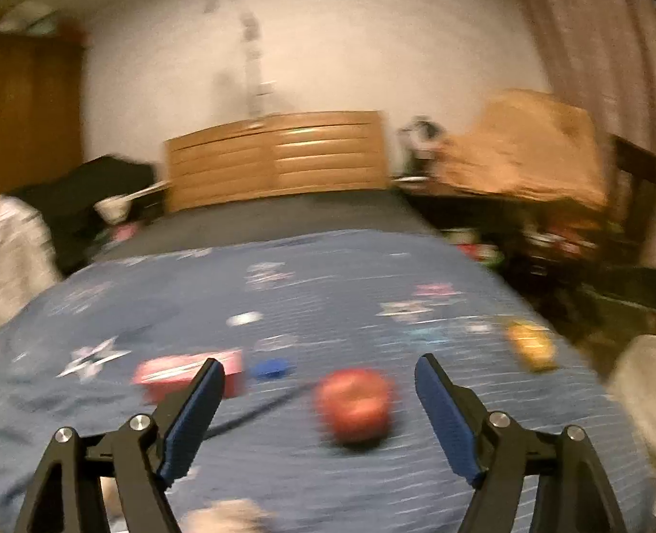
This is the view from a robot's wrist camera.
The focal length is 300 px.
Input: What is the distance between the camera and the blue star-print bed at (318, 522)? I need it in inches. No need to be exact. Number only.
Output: 7
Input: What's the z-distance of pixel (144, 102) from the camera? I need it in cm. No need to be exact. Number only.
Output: 163
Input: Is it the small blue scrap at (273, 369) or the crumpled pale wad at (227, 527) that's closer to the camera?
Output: crumpled pale wad
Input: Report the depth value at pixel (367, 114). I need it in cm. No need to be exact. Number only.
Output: 173
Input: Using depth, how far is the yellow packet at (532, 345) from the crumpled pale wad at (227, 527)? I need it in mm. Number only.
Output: 399
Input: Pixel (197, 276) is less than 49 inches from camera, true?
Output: Yes
